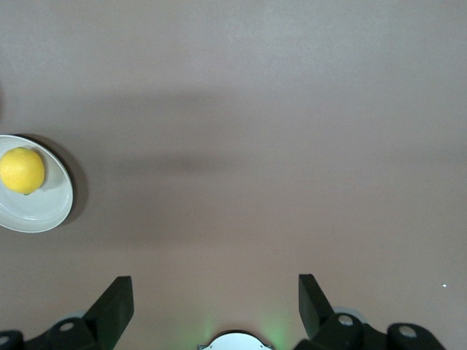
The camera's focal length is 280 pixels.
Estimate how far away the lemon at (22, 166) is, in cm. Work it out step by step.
Real size ~ 8.4 cm
Opposite edges: (22, 147), (22, 193)
Apparent size = 193 - 147 = 46 px
Distance from the camera = focal length * real size / apparent size = 280 * 8.4 / 46 = 51.1 cm
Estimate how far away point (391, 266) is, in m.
0.621
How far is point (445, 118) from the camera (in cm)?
50.0
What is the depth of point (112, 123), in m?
0.509
